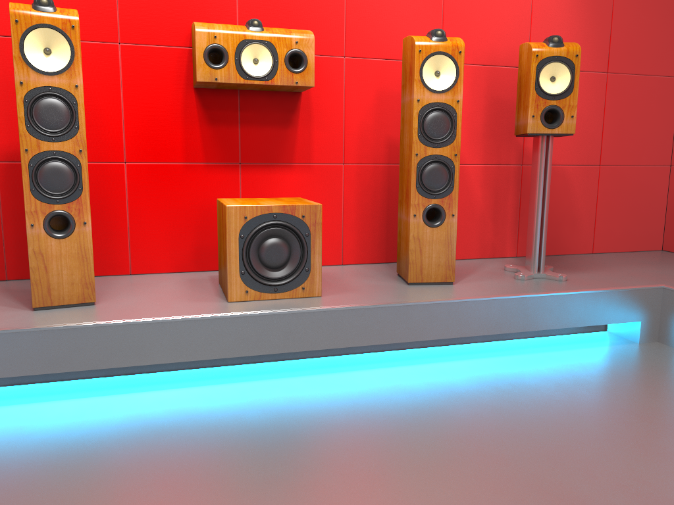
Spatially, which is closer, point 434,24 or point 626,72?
point 434,24

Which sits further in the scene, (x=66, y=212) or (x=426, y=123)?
(x=426, y=123)

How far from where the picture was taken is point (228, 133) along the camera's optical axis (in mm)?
2655

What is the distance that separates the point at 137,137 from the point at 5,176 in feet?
1.81

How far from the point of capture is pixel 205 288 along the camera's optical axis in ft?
7.82

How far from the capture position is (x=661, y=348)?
246cm

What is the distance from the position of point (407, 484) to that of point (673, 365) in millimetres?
1417

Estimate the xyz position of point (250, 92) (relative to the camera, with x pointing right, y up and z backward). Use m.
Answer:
(-0.39, 0.73, -2.65)

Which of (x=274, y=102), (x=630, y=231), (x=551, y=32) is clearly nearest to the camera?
(x=274, y=102)

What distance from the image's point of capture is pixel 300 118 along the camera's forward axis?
2.74 metres

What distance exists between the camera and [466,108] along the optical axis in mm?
2974

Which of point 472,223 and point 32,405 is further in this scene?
point 472,223

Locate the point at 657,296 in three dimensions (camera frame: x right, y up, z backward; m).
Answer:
(1.38, -0.19, -2.51)

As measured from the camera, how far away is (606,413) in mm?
1828

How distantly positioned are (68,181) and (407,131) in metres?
1.33

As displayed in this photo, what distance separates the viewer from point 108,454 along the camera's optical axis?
1550 mm

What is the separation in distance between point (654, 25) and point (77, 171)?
121 inches

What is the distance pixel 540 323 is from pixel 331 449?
3.82 ft

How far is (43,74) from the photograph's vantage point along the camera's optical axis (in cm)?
192

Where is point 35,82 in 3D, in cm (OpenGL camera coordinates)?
(-99, 56, -191)

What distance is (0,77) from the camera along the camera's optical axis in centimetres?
236

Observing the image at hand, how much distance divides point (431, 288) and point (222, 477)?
125cm

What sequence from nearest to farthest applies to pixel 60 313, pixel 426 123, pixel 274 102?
1. pixel 60 313
2. pixel 426 123
3. pixel 274 102
